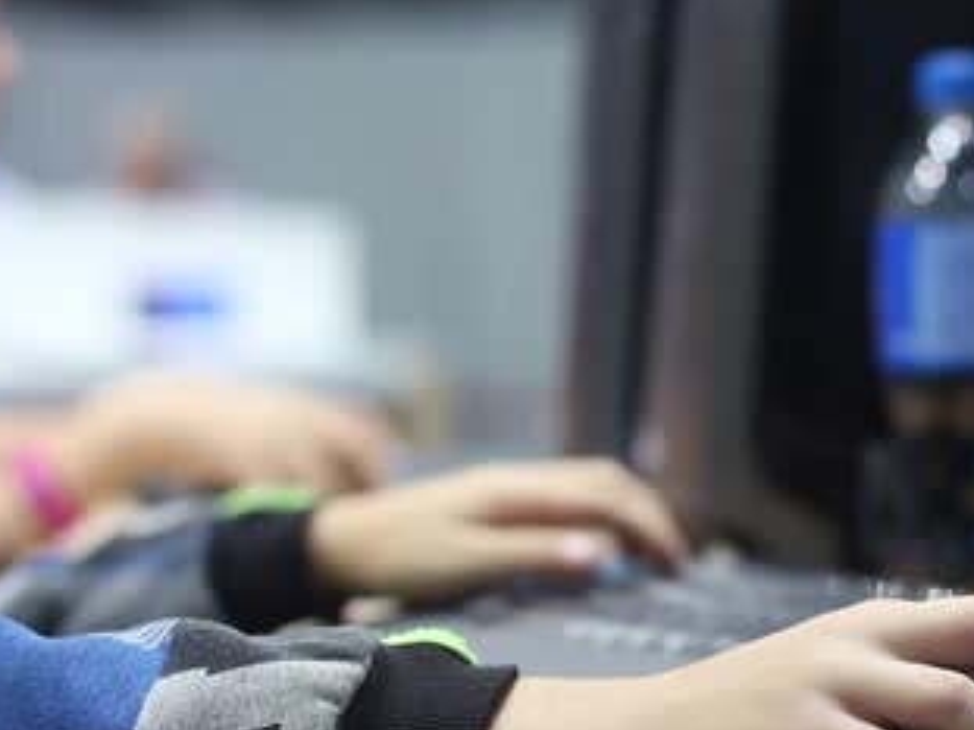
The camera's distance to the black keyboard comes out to 1.27 m.
